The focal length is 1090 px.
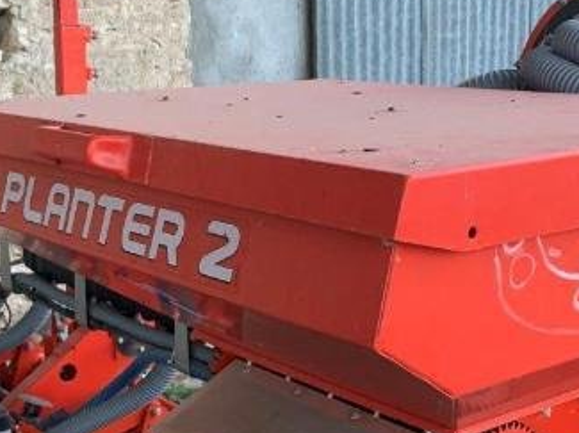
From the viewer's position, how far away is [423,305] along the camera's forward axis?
1176mm

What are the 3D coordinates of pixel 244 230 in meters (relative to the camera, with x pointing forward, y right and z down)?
(1.41, -0.06, 0.02)

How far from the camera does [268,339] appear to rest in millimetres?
1565

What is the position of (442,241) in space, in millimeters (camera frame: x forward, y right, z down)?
(1160, 165, 27)

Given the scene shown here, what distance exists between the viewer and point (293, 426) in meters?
1.64

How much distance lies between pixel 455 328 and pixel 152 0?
12.5ft

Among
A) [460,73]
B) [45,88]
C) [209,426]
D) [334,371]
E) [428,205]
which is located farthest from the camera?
[460,73]

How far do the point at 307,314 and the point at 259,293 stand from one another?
110mm

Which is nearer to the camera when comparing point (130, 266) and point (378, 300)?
point (378, 300)

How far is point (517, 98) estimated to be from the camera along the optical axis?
6.65ft

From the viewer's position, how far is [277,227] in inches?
53.3

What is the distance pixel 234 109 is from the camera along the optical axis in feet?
6.61

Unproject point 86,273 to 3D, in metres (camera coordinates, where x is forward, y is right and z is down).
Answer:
(2.02, -0.37, 0.11)

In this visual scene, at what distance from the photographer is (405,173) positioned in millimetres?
1141

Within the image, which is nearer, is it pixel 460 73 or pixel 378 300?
pixel 378 300

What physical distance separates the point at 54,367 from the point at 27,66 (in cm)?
176

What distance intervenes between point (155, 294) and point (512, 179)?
75cm

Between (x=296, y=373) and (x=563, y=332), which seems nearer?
(x=563, y=332)

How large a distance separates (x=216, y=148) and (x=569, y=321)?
1.68 feet

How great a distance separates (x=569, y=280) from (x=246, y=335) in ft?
1.71

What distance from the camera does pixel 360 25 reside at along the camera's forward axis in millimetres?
5401

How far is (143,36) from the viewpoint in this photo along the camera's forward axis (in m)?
4.77

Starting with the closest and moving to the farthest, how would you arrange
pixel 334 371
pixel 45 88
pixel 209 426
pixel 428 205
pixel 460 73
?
pixel 428 205, pixel 334 371, pixel 209 426, pixel 45 88, pixel 460 73
